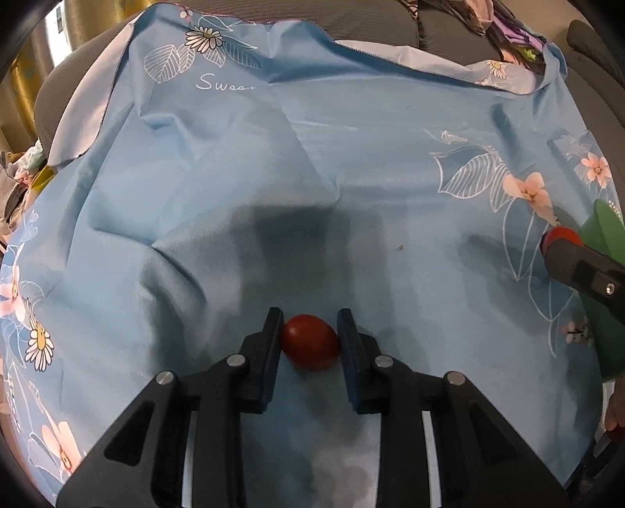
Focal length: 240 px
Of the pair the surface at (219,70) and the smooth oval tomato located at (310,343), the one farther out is the surface at (219,70).
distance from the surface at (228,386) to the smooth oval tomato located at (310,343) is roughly 5 cm
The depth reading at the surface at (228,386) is 6 cm.
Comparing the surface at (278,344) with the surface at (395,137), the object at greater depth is the surface at (395,137).
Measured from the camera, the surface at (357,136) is 20 cm away.
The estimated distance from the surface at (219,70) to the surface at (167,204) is 26 cm.
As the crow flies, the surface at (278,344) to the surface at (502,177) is 22 cm.
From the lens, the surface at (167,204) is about 14 cm away.
